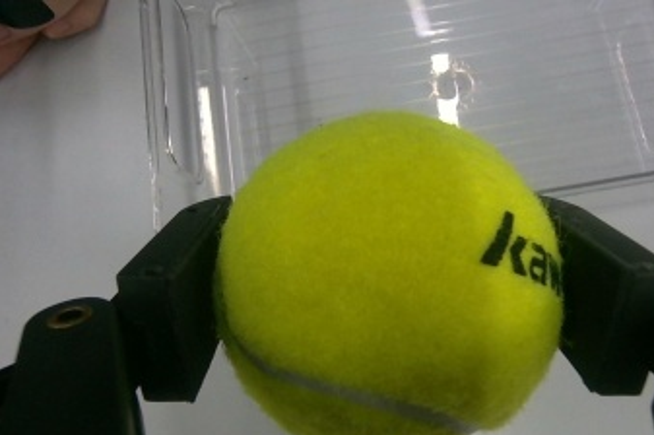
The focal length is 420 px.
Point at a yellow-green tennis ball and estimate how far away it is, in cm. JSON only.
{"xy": [389, 286], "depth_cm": 6.5}
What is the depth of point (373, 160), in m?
0.073
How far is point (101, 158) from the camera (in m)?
0.236
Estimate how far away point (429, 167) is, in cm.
7.1
